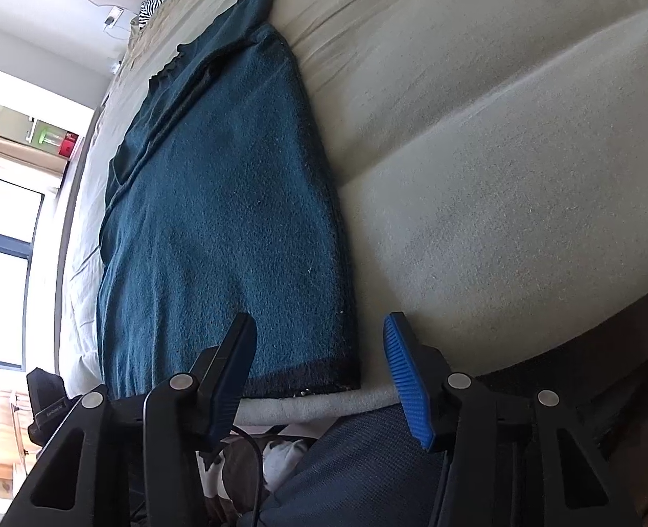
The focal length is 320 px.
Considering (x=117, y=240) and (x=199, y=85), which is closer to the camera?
(x=199, y=85)

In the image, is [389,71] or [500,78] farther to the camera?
[389,71]

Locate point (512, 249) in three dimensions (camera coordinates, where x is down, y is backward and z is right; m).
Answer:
(-0.005, -0.121, 0.083)

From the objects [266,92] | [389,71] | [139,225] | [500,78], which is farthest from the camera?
[139,225]

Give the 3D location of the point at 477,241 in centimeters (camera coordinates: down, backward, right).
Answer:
(-0.9, -13.3, 7.1)

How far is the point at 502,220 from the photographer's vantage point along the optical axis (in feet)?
0.414

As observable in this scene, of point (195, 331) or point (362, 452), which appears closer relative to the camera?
point (362, 452)

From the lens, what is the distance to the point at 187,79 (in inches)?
13.42

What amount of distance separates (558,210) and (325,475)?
19.1cm

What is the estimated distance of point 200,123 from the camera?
12.72 inches

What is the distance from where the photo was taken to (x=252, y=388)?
0.646 ft

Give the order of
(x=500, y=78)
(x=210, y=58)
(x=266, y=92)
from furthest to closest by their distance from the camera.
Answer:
(x=210, y=58) > (x=266, y=92) > (x=500, y=78)

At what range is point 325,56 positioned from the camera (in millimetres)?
223

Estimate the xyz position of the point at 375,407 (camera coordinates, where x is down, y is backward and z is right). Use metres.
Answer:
(0.076, -0.153, 0.027)

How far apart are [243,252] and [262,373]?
0.091m

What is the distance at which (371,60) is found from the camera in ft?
0.634

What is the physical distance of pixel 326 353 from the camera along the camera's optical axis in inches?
6.24

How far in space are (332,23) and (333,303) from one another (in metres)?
0.244

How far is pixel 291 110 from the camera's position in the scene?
0.725ft

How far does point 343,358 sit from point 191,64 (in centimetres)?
45.8

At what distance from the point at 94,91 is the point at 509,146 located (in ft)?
9.389

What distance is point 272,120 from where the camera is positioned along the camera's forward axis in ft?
0.772

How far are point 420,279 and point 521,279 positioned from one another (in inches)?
1.95
